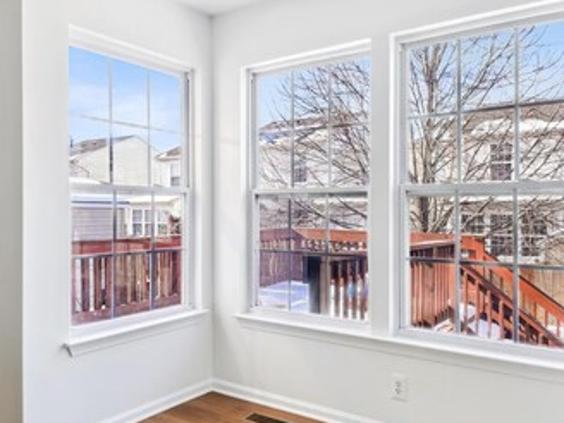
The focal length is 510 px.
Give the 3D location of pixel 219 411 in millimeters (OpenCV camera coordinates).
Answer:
(-377, 1210, 3117)

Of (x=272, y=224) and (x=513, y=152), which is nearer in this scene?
(x=513, y=152)

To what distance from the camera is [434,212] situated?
2684 millimetres

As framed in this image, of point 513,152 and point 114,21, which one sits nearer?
point 513,152

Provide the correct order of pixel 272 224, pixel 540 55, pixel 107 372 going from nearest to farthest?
pixel 540 55 → pixel 107 372 → pixel 272 224

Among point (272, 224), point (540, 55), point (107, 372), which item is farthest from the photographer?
point (272, 224)

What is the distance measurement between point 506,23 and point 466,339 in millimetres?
1550

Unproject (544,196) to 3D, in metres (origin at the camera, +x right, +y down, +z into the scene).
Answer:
(1.22, -0.07, 2.37)

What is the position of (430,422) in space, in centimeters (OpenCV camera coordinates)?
(75, 106, 259)

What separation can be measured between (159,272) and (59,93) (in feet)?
4.00

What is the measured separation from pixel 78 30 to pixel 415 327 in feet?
7.84

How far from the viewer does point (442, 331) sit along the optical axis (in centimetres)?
265

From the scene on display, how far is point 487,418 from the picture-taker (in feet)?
7.95

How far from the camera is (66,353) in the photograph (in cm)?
265

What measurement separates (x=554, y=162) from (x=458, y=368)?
1078 mm

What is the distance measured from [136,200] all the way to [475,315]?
2007mm

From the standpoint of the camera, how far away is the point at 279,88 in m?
3.30

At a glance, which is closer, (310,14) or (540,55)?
(540,55)

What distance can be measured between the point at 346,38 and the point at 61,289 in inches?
80.2

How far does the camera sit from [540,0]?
2.31m

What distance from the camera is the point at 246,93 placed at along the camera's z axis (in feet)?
11.1

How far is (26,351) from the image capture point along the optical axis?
247cm

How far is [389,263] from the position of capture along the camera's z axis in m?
2.75
